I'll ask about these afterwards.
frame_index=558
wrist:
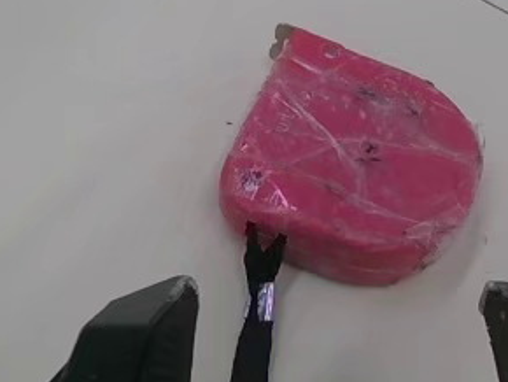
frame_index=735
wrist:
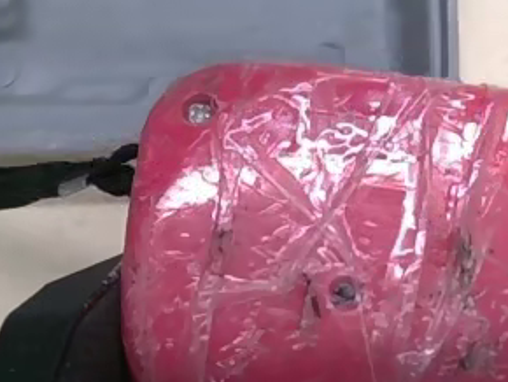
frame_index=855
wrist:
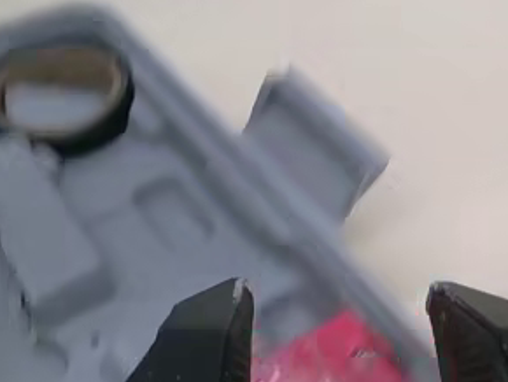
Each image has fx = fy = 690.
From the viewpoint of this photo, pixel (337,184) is 0.154 m away.
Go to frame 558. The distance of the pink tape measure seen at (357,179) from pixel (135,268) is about 0.054 m.
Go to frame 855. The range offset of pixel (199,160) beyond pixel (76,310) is 0.029 m.
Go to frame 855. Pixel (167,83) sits 0.196 m from the camera.
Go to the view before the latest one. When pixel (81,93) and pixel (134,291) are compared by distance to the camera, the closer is pixel (134,291).
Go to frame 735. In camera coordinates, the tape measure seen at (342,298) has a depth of 0.082 m.
